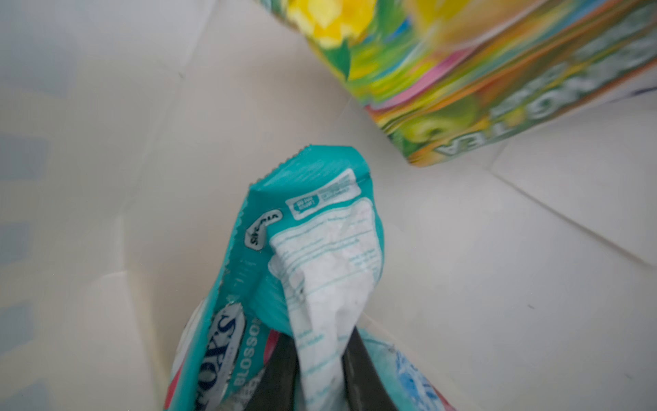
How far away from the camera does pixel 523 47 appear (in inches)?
2.28

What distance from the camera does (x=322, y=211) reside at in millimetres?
86

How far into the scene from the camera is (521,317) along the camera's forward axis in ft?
0.358

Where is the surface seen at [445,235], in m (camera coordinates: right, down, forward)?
(0.062, 0.018, 0.114)

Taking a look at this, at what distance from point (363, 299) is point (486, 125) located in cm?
6.7

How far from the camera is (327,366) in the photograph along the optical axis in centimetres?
6.7

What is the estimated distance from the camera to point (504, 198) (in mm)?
107

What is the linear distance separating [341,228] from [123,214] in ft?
0.521

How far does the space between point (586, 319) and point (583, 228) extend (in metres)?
0.037

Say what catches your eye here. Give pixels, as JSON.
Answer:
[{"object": "green packet", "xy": [274, 185]}]

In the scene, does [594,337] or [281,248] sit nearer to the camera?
[281,248]

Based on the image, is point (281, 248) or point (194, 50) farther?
point (194, 50)

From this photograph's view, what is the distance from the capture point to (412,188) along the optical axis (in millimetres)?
115

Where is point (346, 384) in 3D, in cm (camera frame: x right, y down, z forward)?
(0.8, 5.0, 6.6)

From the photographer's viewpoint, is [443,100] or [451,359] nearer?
[443,100]

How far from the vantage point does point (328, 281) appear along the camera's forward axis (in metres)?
0.075

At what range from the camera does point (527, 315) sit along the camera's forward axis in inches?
4.26

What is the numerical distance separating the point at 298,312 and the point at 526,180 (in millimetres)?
112
